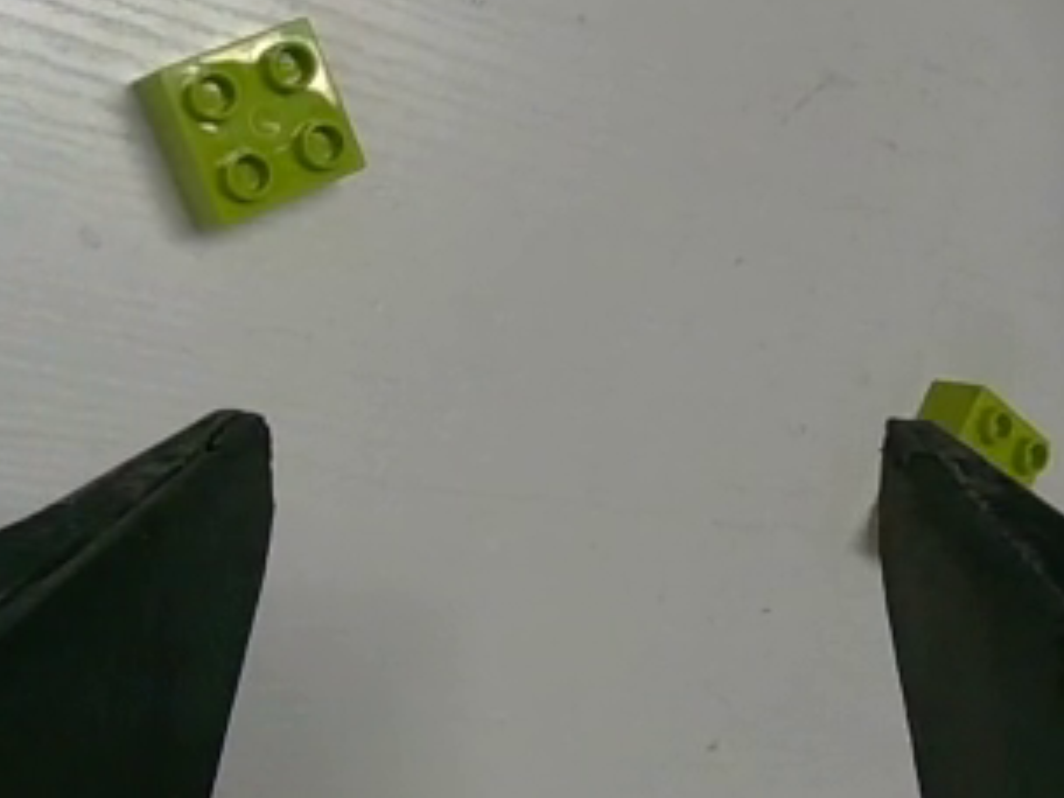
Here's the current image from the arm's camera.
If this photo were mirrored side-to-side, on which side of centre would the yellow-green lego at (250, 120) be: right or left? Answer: right
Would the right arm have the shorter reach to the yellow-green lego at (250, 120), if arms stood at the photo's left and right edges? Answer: no
